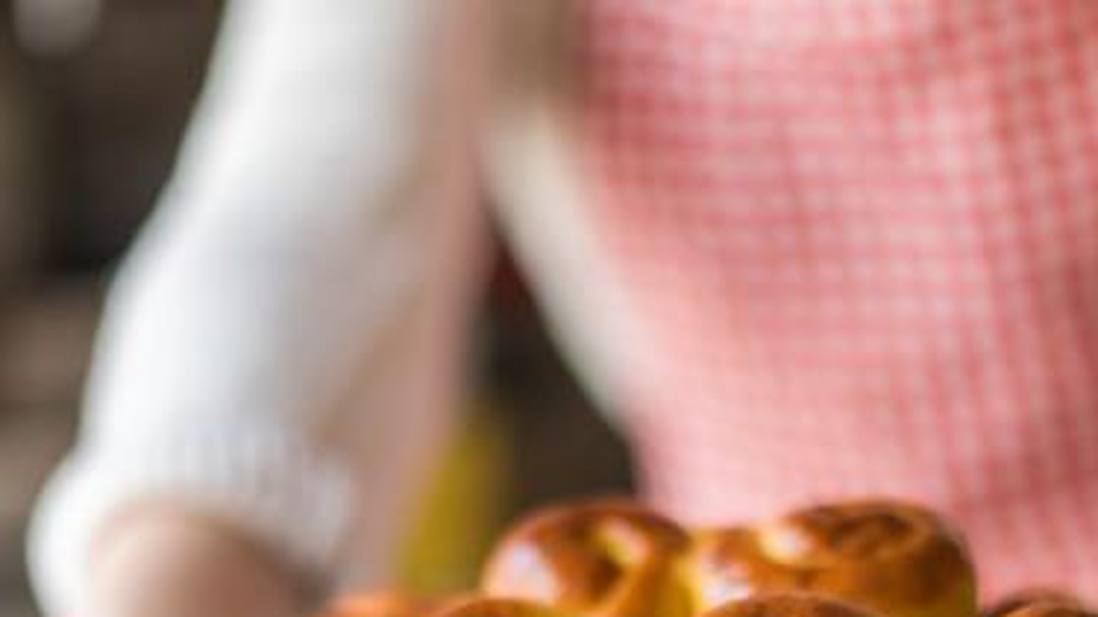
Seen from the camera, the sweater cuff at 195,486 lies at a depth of 984 millimetres.
